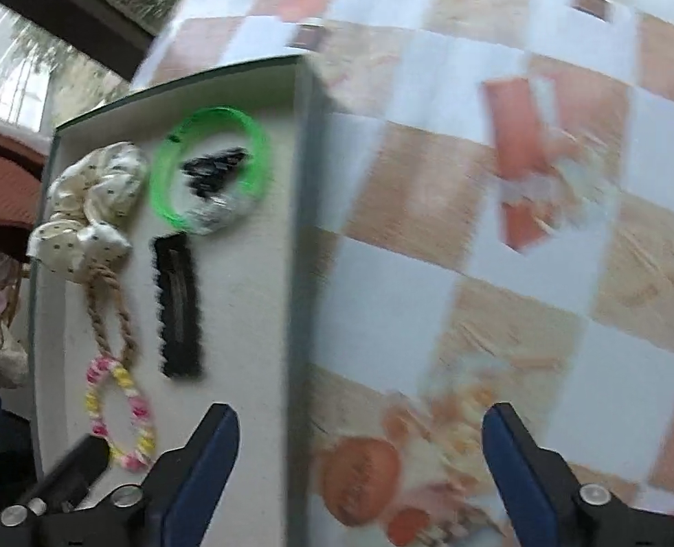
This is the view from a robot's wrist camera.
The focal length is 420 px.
(1) The checkered tablecloth at x=611, y=219 vs the black snap clip at x=176, y=309: is the first one farther from the camera? Reply YES or NO.
Solution: NO
(2) the camera and the cream dotted scrunchie at x=93, y=213 more than 5 inches apart? Reply YES or NO.
Solution: YES
(3) Tell me by how much the surface at x=86, y=353 is farther from the camera than the shallow grey tray at x=302, y=274. Use inches.
Solution: 2.5
(4) Is the surface at x=458, y=24 set back farther from the camera than the surface at x=132, y=239? Reply YES or NO.
Solution: NO
(5) Looking at this photo, what's the depth of the surface at x=664, y=297 in inches?
Solution: 6.1
